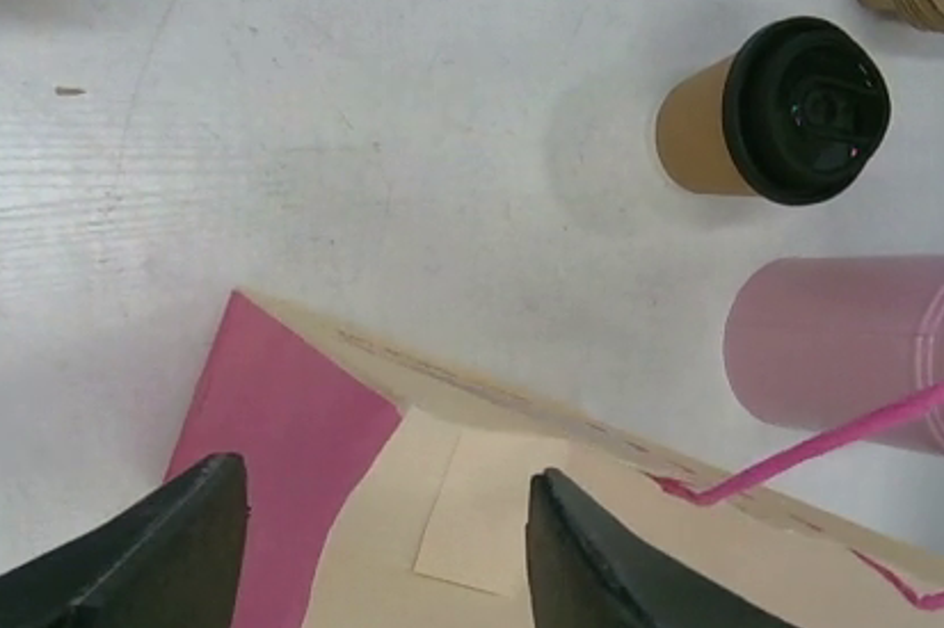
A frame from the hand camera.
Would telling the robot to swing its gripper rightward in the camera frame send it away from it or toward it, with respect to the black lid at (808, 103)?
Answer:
toward it
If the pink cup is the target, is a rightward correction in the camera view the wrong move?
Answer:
no
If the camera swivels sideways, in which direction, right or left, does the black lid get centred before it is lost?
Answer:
right
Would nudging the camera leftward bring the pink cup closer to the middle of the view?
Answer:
no
